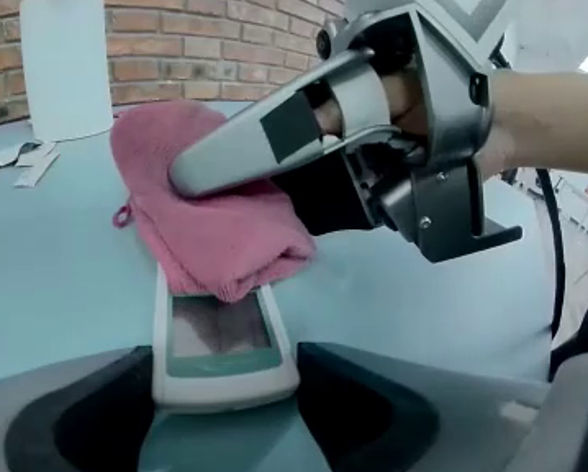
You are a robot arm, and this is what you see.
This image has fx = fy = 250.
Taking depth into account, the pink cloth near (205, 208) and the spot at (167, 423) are 0.10 m apart.
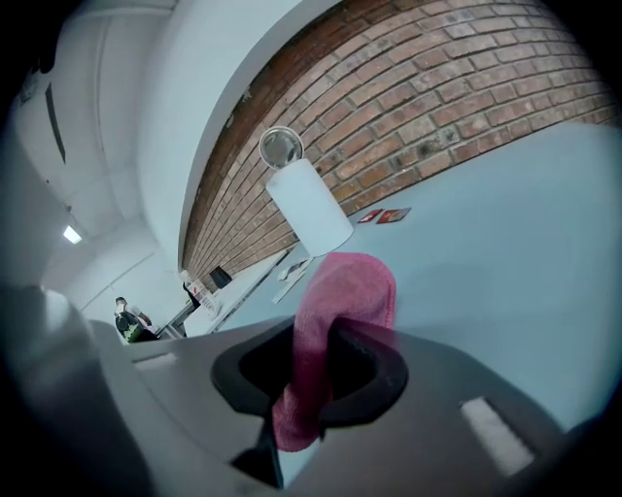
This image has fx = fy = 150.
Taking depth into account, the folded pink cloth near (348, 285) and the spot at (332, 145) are 0.50 m apart.
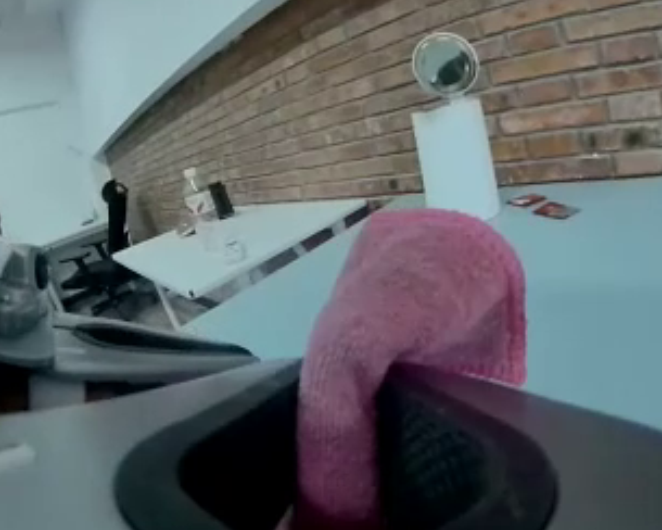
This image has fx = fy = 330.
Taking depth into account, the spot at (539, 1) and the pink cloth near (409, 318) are 0.77 m apart.
